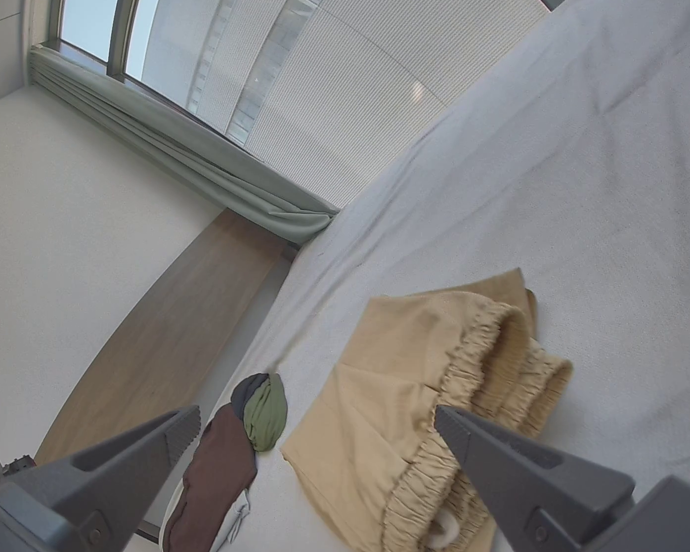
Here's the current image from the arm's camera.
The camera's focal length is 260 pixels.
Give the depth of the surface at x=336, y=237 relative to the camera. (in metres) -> Depth: 0.883 metres.
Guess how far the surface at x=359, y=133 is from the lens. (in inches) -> About 40.5 inches.
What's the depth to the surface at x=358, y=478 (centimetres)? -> Roughly 14.7 centimetres.
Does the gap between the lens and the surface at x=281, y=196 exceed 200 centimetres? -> no
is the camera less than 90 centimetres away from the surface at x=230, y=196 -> no
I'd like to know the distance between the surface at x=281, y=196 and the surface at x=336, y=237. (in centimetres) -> Roughly 46.3 centimetres in a straight line.
